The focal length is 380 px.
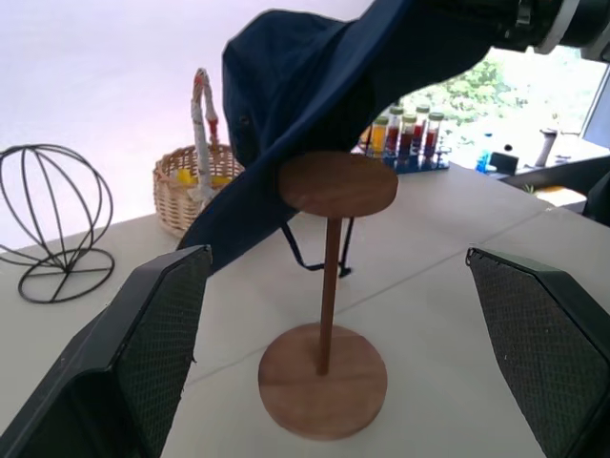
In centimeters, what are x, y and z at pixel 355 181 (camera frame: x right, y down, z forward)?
(4.2, -3.8, 28.8)

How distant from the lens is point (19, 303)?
1.595 feet

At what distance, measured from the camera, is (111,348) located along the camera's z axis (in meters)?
0.06

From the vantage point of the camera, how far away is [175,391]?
0.08 metres

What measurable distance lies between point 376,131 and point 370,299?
46.1 cm

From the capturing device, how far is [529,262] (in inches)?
3.34

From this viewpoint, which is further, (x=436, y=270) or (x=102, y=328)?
(x=436, y=270)

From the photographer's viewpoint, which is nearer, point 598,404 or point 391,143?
point 598,404

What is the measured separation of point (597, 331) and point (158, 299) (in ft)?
0.26

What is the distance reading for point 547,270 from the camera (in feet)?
0.26

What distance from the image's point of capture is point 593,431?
0.201 feet

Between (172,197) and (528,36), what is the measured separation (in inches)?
19.65

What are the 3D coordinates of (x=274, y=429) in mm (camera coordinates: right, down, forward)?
(-24, 188, 354)

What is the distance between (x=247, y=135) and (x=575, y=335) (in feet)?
0.93

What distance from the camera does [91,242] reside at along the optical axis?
588mm

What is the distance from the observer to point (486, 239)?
63.1 centimetres

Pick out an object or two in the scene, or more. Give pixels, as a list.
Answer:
- wicker basket [189, 182]

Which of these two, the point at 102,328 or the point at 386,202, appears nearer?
the point at 102,328
